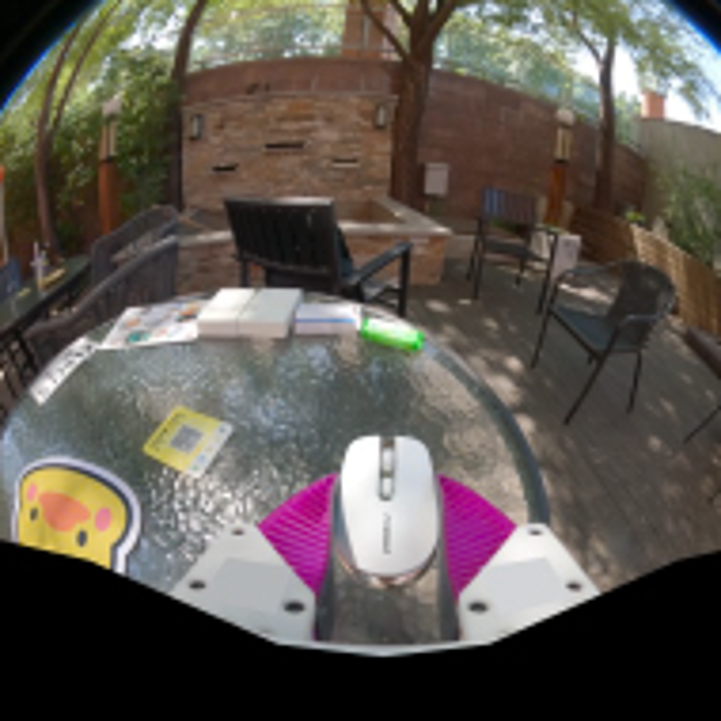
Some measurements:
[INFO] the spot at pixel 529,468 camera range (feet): 1.0
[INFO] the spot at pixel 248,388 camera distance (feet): 1.3
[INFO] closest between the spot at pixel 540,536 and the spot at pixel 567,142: spot at pixel 540,536
